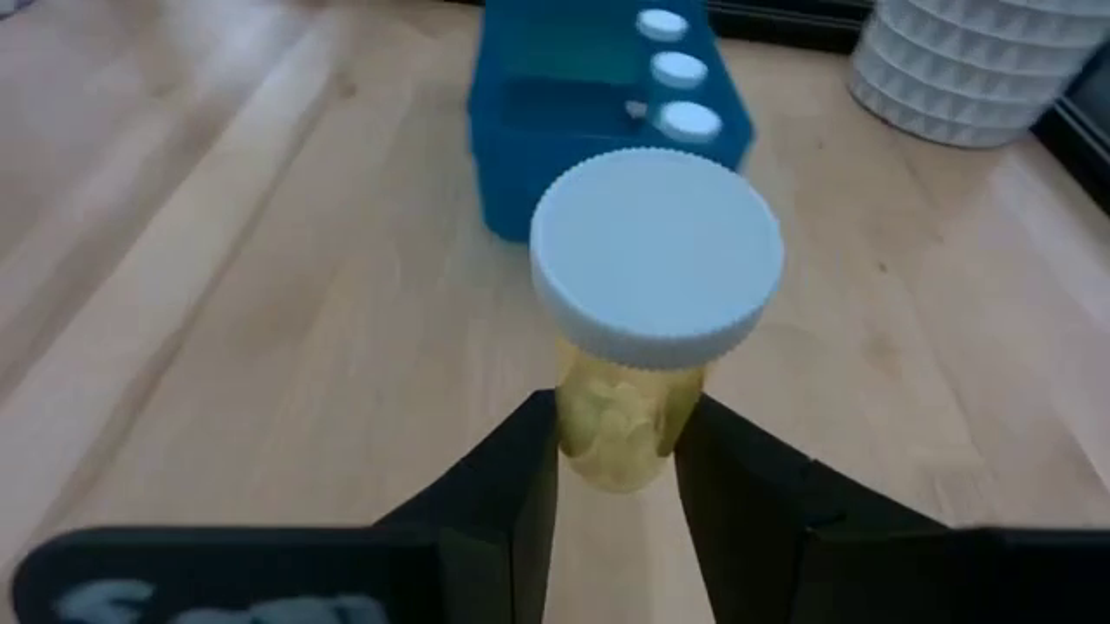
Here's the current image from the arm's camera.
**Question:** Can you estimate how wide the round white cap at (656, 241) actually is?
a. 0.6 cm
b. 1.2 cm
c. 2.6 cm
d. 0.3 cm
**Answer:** c

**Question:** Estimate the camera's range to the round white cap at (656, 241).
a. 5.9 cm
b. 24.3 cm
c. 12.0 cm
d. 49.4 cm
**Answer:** a

